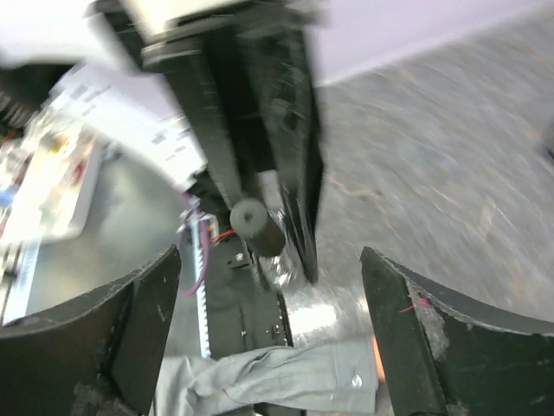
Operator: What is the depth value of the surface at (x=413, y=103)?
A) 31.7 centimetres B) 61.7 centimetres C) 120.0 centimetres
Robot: B
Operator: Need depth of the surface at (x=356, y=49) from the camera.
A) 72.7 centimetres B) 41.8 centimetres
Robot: A
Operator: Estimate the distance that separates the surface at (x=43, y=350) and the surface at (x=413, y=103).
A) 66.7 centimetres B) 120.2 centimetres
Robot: A
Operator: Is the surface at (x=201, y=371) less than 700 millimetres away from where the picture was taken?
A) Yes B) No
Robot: A
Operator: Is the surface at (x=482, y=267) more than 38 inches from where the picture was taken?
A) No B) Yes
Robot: A
